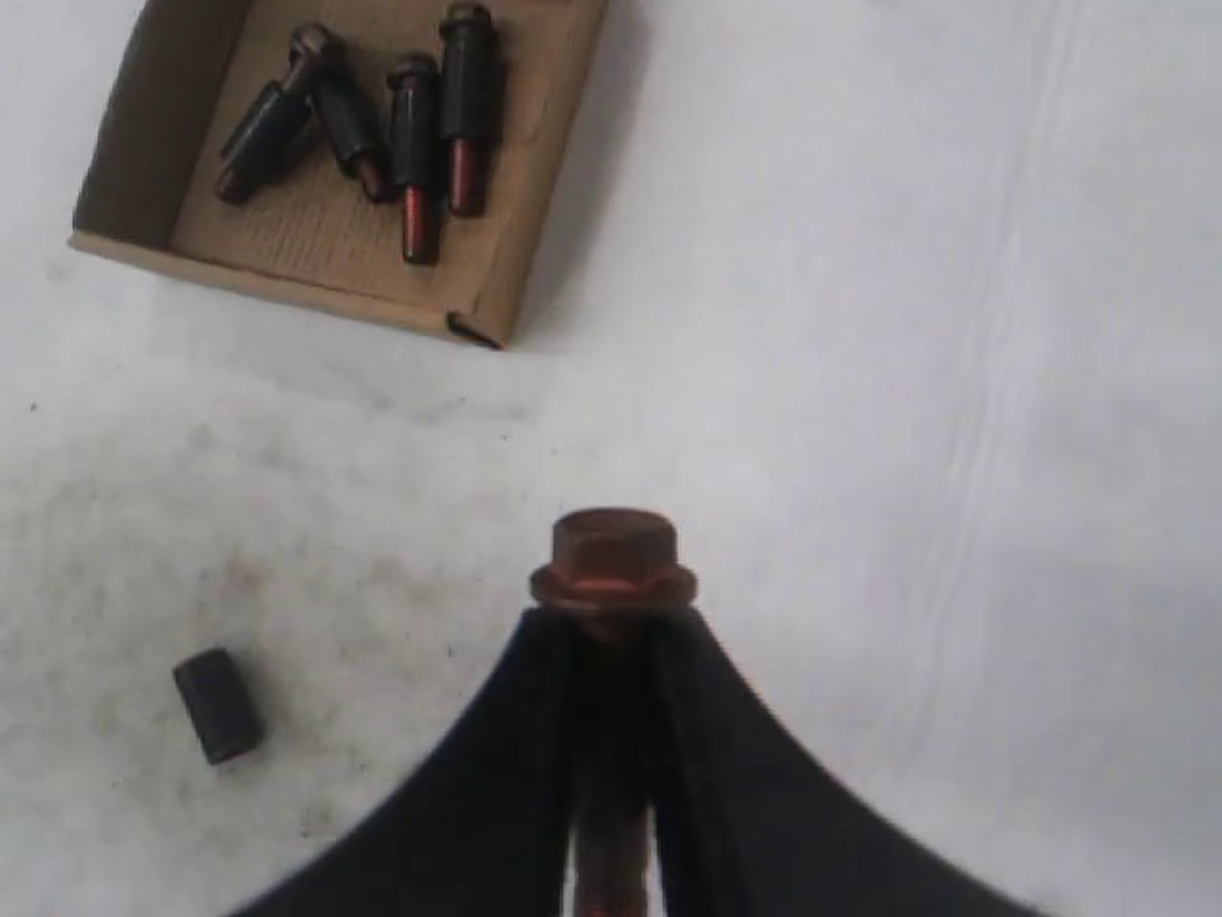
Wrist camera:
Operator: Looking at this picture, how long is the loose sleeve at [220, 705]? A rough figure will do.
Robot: 3 cm
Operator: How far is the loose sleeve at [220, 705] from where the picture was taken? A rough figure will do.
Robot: 30 cm
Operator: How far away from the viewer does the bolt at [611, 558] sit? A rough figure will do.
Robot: 10 cm
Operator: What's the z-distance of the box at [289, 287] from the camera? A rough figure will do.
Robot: 30 cm
